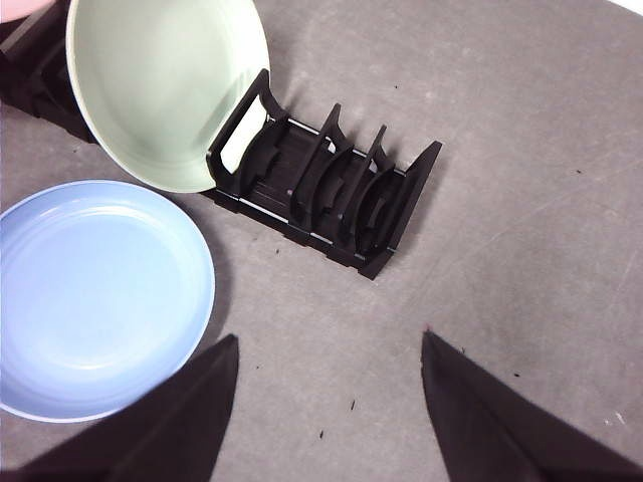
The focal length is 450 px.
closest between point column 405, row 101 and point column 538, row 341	point column 538, row 341
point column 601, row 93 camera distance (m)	0.556
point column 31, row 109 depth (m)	0.428
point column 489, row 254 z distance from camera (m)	0.458
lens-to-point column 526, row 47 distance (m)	0.568
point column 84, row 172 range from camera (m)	0.431
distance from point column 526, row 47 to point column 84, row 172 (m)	0.527
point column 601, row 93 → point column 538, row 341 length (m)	0.332
